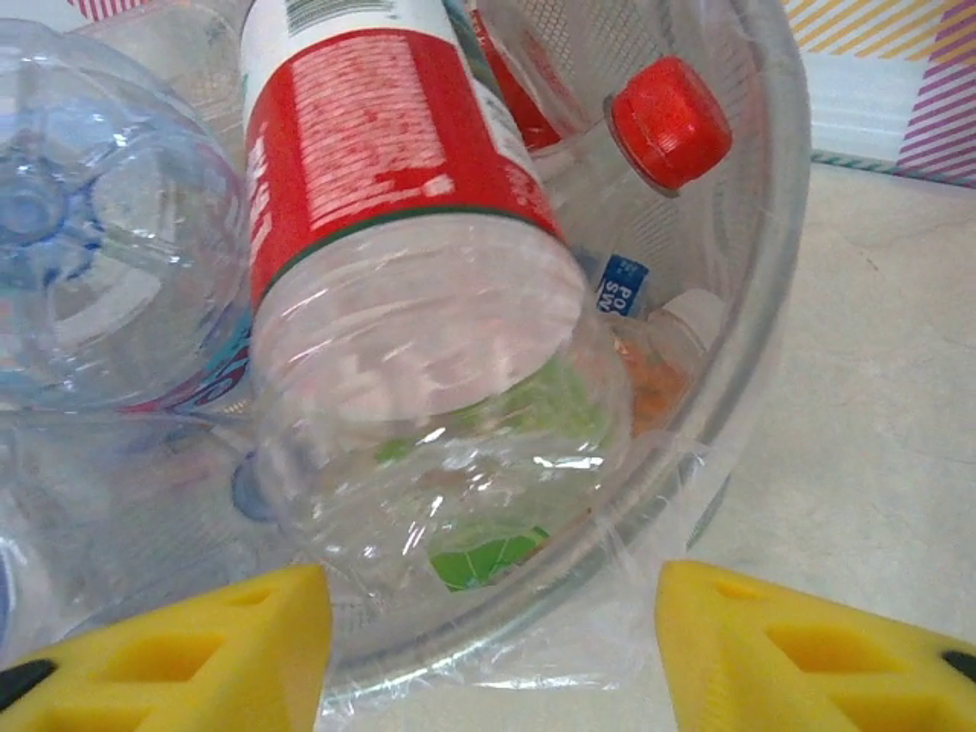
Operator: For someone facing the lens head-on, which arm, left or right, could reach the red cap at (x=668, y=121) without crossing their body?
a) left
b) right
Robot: a
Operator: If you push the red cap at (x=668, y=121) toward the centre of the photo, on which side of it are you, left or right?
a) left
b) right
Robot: b
